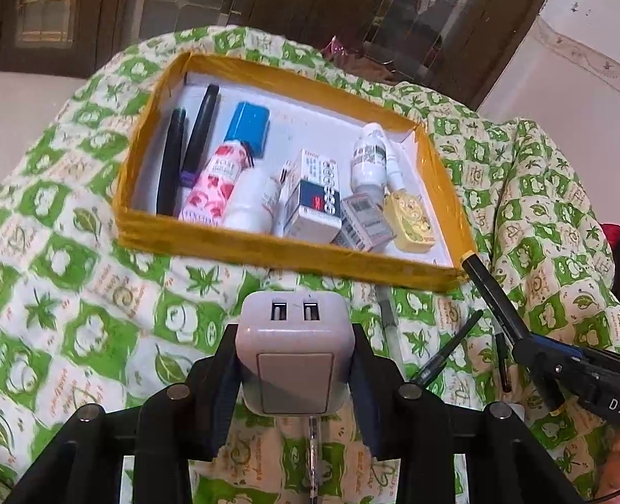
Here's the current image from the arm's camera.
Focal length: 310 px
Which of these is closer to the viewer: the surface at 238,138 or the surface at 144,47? surface at 238,138
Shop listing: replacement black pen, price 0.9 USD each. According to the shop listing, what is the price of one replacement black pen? The price of one replacement black pen is 0.9 USD.
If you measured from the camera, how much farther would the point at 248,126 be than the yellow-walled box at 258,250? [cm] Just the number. 6.8
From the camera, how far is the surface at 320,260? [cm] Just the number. 21.6
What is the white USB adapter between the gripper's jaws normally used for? It is normally used to charge electronic devices from a power outlet.
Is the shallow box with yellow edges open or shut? It is open.
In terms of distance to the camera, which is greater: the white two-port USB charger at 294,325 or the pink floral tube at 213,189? pink floral tube
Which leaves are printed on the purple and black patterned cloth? The cloth is green and white, not purple and black.
